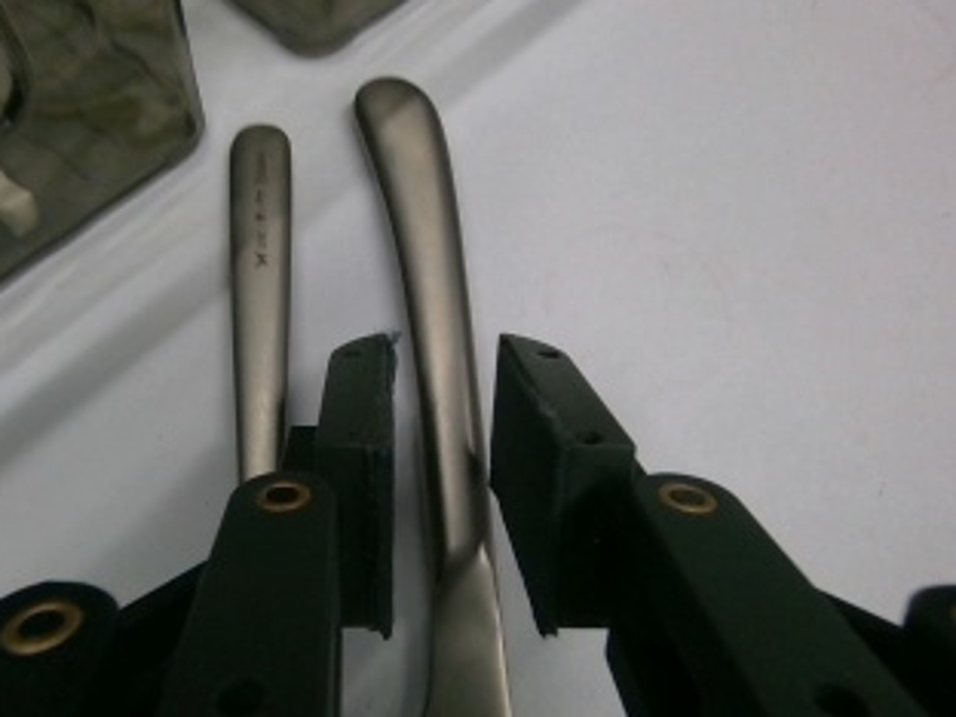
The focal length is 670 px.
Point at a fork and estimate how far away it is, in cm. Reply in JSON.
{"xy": [261, 289], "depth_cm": 13.2}
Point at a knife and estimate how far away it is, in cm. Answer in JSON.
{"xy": [427, 243], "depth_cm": 13.6}
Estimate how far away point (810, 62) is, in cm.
17.0
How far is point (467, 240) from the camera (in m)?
0.142
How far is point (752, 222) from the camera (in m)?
0.149
